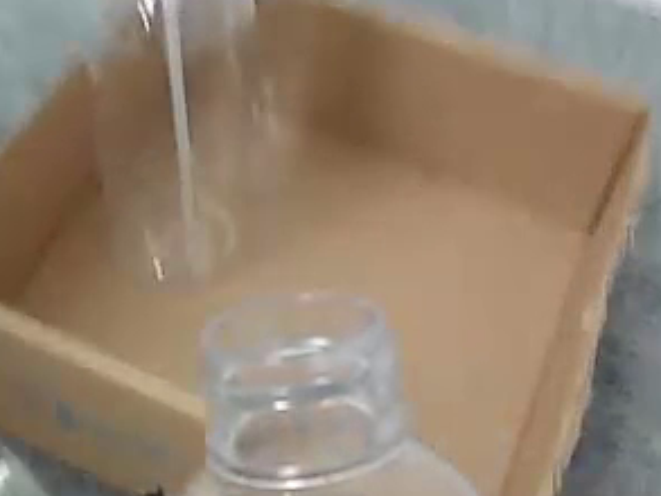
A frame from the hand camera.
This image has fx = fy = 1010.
what is distance of the cardboard box @ [19, 355] to the camera
Answer in millimeters. No need to be exact.
Close to 232 millimeters.
At what distance from the camera does pixel [517, 427] appear? Answer in millimeters. No need to be exact.
It's 291 millimeters away.
What's the z-distance of pixel [418, 102] from the camera? Answer in millimeters. No need to be exact.
Close to 337 millimeters.
What's the camera's distance to pixel [585, 255]? Answer in millimeters. No need to be exact.
I'd estimate 335 millimeters.
Is pixel [224, 64] further away from the camera than pixel [256, 215]?
No.
I'd like the distance from the camera to pixel [181, 253]. Answer in millimeters. No need to be exact.
It's 310 millimeters away.
Depth of pixel [208, 226] from the viewer? Answer in millimeters. No need to be exact.
It's 316 millimeters away.
